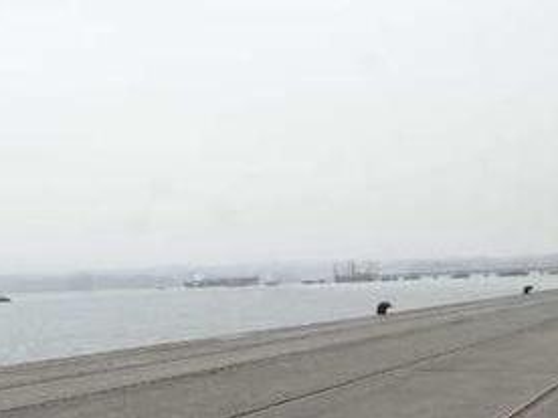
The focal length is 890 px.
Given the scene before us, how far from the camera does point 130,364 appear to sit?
24627mm

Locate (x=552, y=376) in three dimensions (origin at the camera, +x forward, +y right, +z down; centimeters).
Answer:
(1893, 541, 337)

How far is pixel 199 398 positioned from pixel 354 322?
2841cm

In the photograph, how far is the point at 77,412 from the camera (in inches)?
587

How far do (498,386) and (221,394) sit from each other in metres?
5.24

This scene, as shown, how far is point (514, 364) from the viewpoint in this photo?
21563 millimetres

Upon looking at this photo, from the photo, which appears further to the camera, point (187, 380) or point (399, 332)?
point (399, 332)

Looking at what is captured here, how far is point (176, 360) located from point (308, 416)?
1196 cm

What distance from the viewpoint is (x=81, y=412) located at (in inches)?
587

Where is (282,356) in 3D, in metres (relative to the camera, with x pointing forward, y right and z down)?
(25.65, -0.02, 4.19)

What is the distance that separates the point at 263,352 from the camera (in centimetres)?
2772

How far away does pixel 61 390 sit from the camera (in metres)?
18.4

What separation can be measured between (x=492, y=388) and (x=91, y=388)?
800cm

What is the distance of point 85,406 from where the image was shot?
1565 cm

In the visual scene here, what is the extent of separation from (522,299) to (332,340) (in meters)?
35.2

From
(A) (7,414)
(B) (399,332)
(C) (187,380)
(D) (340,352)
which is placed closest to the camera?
(A) (7,414)

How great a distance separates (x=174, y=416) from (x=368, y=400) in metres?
3.58

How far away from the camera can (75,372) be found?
2259 cm

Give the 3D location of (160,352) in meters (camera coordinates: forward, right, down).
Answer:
(28.83, -3.94, 4.67)

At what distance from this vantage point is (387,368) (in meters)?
21.4

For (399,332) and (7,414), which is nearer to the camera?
(7,414)

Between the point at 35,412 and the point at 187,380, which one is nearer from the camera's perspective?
the point at 35,412

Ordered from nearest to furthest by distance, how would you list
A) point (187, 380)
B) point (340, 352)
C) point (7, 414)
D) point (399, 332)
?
point (7, 414) < point (187, 380) < point (340, 352) < point (399, 332)
